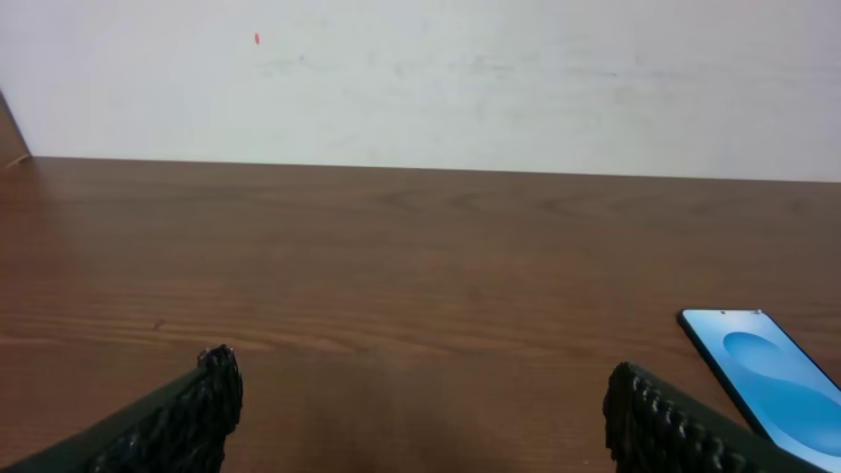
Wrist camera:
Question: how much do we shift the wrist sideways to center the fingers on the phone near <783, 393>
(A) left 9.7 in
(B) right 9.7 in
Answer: B

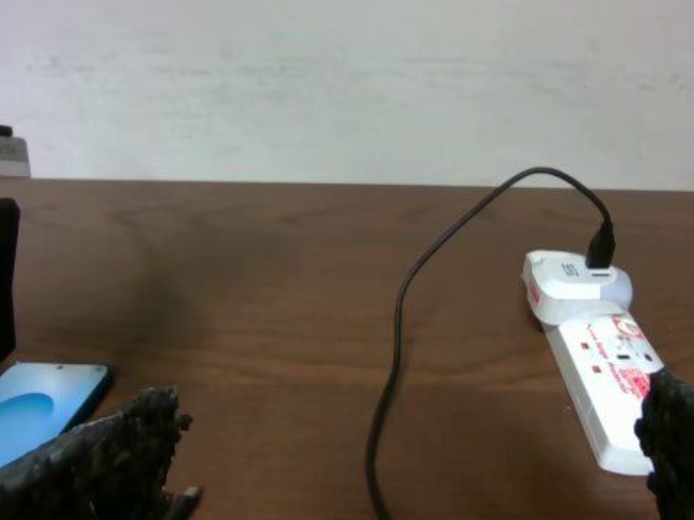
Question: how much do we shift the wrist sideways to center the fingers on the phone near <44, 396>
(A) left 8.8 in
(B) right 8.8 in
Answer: A

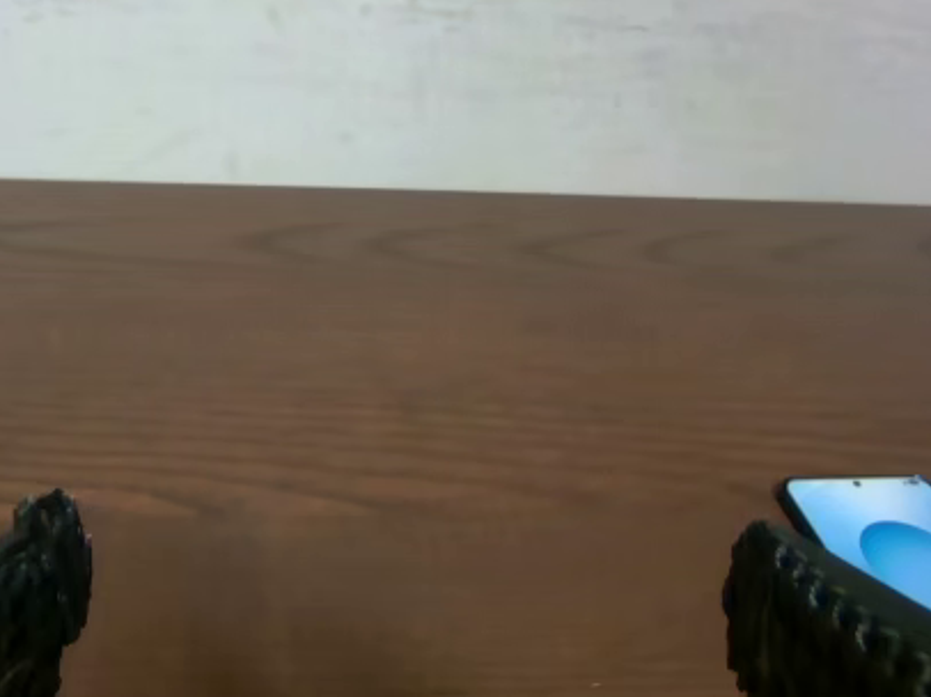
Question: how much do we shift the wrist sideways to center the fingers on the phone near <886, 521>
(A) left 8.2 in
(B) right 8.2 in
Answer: B

